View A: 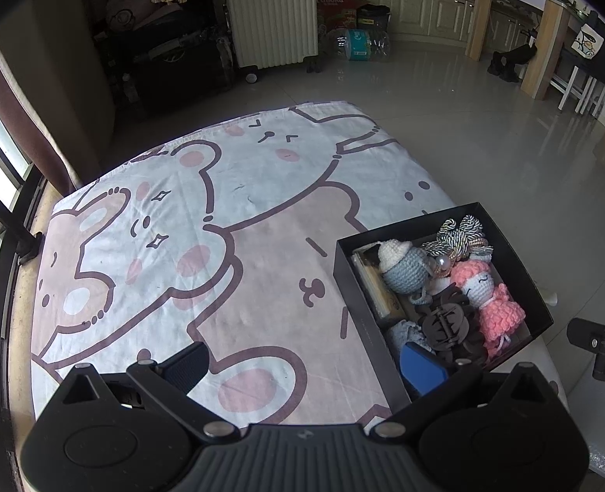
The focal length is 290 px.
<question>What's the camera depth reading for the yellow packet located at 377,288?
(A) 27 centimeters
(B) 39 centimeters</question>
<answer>(A) 27 centimeters</answer>
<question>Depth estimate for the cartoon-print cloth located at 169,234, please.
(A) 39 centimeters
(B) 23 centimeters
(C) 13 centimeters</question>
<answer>(A) 39 centimeters</answer>
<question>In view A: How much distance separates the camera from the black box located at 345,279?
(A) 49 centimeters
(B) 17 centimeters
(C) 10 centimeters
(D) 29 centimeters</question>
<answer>(D) 29 centimeters</answer>
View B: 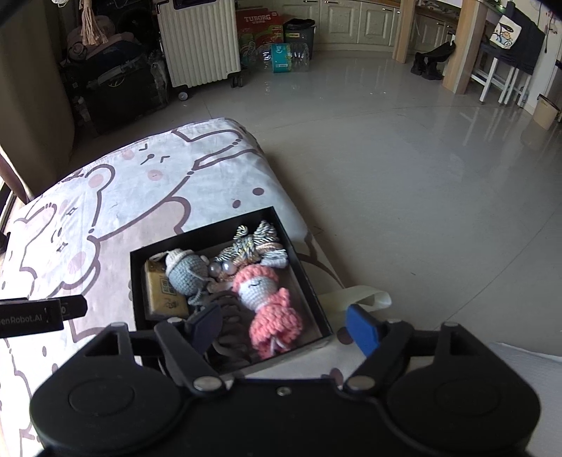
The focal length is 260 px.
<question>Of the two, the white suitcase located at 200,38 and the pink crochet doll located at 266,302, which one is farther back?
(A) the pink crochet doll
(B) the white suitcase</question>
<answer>(B) the white suitcase</answer>
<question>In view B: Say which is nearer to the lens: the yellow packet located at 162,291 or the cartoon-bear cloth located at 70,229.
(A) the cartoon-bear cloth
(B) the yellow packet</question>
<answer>(B) the yellow packet</answer>
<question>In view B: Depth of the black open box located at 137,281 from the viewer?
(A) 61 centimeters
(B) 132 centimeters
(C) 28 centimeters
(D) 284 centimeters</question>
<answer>(C) 28 centimeters</answer>
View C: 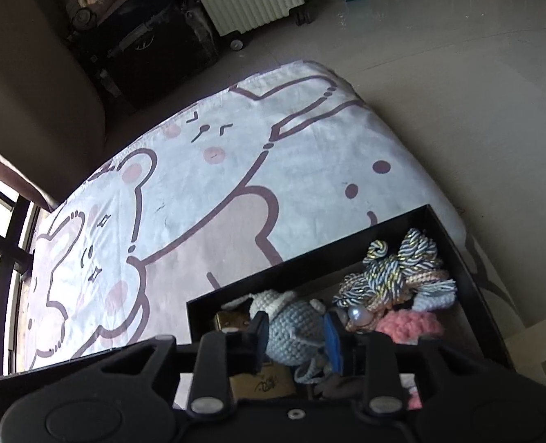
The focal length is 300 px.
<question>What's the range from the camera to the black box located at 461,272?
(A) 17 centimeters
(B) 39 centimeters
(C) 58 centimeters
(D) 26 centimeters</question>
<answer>(A) 17 centimeters</answer>
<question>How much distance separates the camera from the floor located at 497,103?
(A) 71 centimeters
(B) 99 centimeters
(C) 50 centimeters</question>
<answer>(C) 50 centimeters</answer>
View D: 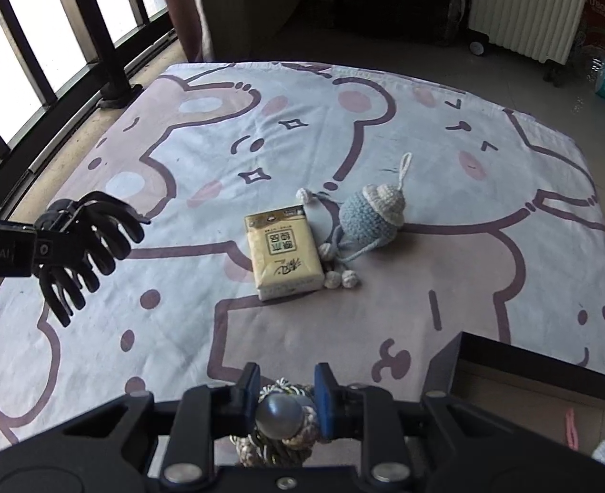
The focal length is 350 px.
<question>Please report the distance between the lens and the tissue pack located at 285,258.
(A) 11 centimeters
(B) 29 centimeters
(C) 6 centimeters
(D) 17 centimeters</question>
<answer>(B) 29 centimeters</answer>
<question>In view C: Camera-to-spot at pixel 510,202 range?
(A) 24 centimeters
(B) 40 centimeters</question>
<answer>(B) 40 centimeters</answer>
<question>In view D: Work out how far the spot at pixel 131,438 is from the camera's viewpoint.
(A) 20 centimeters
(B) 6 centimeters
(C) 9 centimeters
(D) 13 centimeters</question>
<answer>(B) 6 centimeters</answer>
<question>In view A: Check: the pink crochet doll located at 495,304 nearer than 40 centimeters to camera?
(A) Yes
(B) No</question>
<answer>(A) Yes</answer>
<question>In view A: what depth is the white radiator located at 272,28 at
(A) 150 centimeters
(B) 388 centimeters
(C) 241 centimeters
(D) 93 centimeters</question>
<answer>(D) 93 centimeters</answer>
